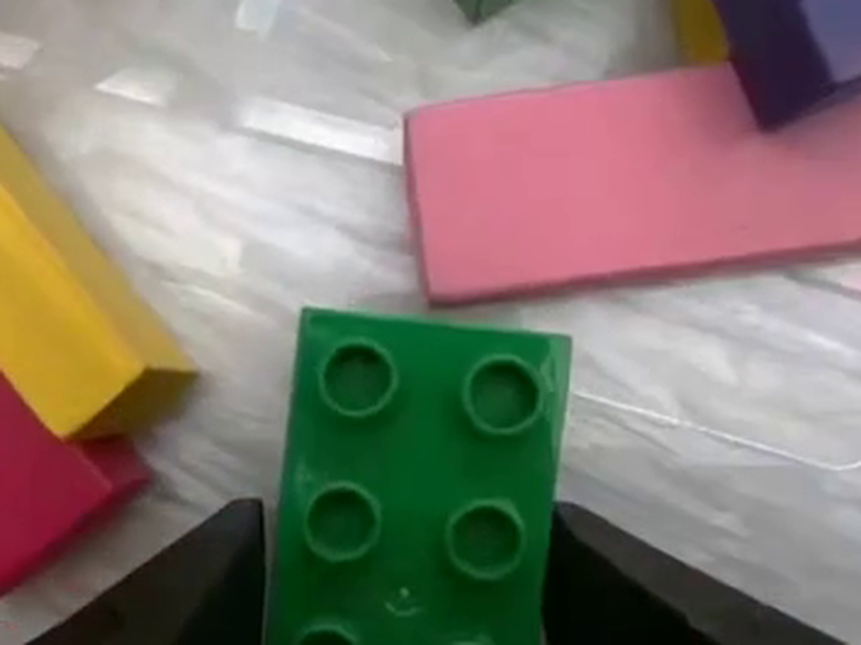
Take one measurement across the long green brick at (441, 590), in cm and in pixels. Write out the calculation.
Physical size ≈ 3.2 cm
Edge pixels: (269, 570), (544, 602)
Size in the image = √((544 - 269)² + (602 - 570)²) = 277 px
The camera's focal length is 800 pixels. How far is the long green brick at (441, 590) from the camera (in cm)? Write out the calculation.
Distance = focal length × physical size / size in the image = 800 × 3.2 / 277 = 9.2 cm
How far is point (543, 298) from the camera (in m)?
0.107
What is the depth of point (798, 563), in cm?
10.5
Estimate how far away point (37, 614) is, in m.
0.116
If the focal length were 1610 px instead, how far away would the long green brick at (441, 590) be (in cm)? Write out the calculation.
Distance = focal length × physical size / size in the image = 1610 × 3.2 / 277 = 18.6 cm
